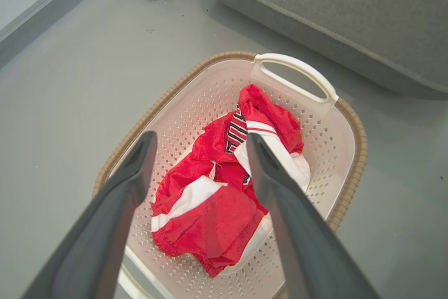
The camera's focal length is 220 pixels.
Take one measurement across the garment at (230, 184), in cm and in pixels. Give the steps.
Physical span ≈ 25.5 cm
Opposite edges: (166, 253), (293, 117)
Apparent span = √((293 − 166)² + (253 − 117)²) = 186 px
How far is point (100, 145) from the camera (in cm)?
45.0
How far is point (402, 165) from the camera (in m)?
0.368
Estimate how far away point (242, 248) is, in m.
0.280
